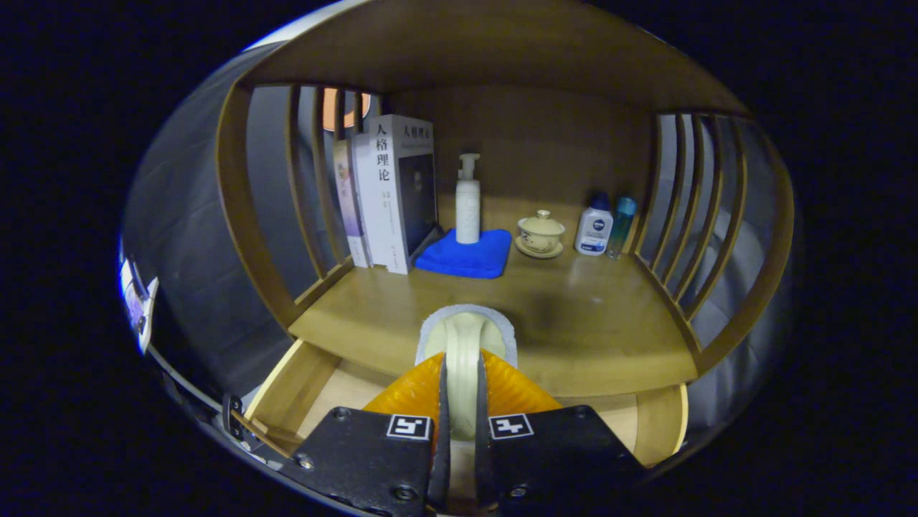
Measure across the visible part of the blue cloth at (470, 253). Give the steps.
Physical size ~ 13.9 cm
Endpoints: (422, 253), (508, 253)
Apparent size = 508 - 422 = 86 px
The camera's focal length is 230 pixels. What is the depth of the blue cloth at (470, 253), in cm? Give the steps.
Depth = focal length * physical size / apparent size = 230 * 13.9 / 86 = 37.2 cm
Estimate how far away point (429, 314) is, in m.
0.272
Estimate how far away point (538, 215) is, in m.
0.377
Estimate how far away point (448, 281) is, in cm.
33.7
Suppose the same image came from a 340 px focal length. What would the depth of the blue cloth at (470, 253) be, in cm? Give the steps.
Depth = focal length * physical size / apparent size = 340 * 13.9 / 86 = 55.0 cm
